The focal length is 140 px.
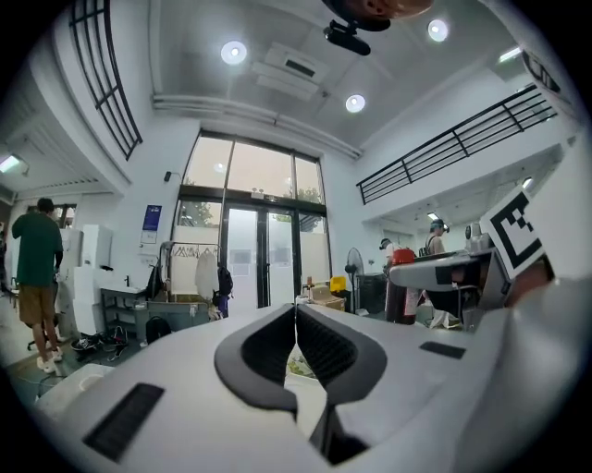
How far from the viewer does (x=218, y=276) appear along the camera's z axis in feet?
6.687

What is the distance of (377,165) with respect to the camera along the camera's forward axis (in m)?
3.690

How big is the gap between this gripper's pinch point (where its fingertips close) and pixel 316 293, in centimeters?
278.5

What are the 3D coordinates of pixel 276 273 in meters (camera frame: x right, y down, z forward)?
(-0.383, 0.786, 2.877)

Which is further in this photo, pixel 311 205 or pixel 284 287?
pixel 311 205

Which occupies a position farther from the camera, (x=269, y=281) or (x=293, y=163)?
(x=293, y=163)

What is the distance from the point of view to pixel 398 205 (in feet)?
10.125

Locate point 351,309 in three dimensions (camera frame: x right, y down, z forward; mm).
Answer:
(1269, 1622, 2803)

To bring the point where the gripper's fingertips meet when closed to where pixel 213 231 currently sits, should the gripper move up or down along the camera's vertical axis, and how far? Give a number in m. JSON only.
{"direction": "up", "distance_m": 0.158}

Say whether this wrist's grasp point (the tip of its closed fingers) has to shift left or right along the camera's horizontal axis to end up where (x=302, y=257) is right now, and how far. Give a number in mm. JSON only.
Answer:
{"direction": "right", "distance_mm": 172}

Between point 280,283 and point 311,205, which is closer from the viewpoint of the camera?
point 280,283

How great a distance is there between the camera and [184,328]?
139.1 centimetres

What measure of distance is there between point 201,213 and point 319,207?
2.867m

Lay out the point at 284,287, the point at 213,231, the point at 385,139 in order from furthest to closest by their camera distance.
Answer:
the point at 385,139
the point at 284,287
the point at 213,231

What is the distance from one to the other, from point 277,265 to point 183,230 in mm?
2004

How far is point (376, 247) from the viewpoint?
4.150 meters

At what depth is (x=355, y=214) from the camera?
399.1 centimetres

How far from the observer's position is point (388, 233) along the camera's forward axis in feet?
16.178

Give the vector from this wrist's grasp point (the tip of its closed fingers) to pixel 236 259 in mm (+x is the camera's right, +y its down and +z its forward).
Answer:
(-1136, 385, 2485)

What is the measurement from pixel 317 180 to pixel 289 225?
1.890 m

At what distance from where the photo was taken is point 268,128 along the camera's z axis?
3.207 metres

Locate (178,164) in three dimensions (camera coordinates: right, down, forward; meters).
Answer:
(-2.319, -1.452, 2.161)

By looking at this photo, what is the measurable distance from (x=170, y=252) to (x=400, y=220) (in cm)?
674.8

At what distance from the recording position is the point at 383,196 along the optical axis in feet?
11.449

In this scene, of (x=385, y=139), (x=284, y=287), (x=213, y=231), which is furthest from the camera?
(x=385, y=139)

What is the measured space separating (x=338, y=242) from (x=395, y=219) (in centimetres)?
305.5

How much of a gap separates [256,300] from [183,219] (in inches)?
85.08
